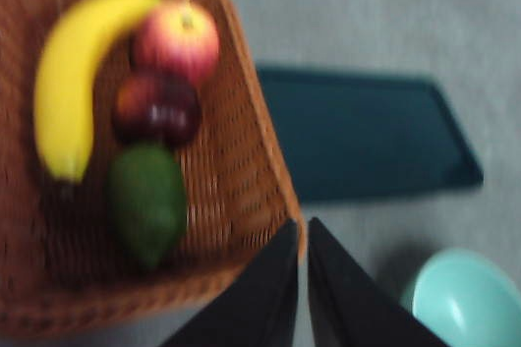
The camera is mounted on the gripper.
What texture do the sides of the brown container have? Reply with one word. Woven
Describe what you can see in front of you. A brown basket holding a banana and other fruit sits on a grey surface beside a dark rectangular tray and a pale teal round object, with my dark gripper at the bottom edge.
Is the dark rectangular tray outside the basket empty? Yes, it looks empty.
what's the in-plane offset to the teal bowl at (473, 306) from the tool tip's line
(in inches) 6.0 right, 8.8 down
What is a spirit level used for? It is used to check whether a surface is perfectly horizontal or vertical.
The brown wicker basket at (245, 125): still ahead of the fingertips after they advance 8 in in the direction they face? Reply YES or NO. YES.
